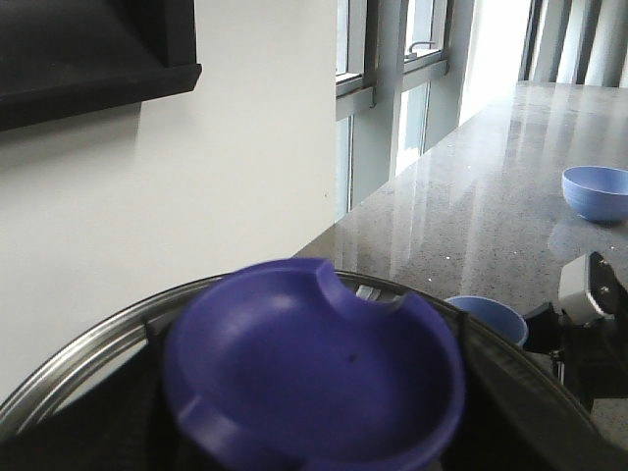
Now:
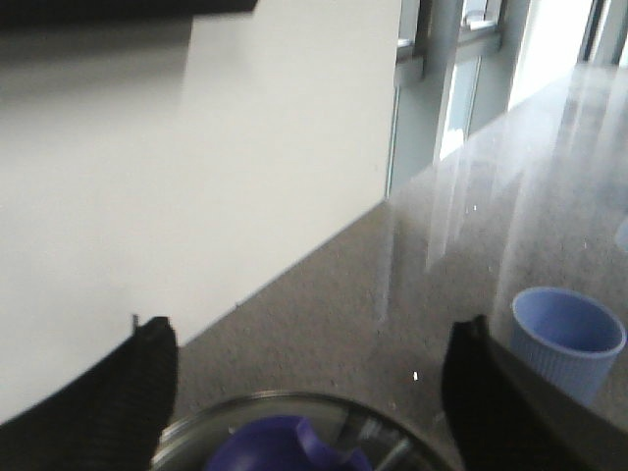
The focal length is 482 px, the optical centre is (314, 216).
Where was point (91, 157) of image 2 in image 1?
[57, 217]
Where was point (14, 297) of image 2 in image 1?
out of view
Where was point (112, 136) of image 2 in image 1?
[74, 197]
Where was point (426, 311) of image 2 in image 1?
hidden
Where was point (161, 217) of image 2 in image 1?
[123, 263]
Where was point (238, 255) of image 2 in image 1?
hidden
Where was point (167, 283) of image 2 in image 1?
hidden
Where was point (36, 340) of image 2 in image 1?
[14, 382]
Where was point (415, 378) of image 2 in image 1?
hidden
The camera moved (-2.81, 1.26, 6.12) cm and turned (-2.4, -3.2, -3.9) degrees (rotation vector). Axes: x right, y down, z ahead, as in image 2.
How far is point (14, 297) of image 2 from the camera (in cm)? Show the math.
Match in image 1: out of view, so can't triangulate
Depth by eye ≈ 33.6 cm
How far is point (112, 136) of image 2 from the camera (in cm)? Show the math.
Match in image 1: (74, 197)
Lens distortion: small
Without the rotation = (74, 197) rotated by (2.4, 3.2, 3.9) degrees = (108, 162)
Parallax in y = 162 − 136 = 26 px
Pixels from centre = 162 − 216 = -54 px
Depth = (focal length × move down − pixels from centre × move ahead) ÷ parallax = (482 × 1.26 − (-54) × 6.12) ÷ 26 = (607.32 − (-330.48)) ÷ 26 = 937.8 ÷ 26 = 36.1 cm
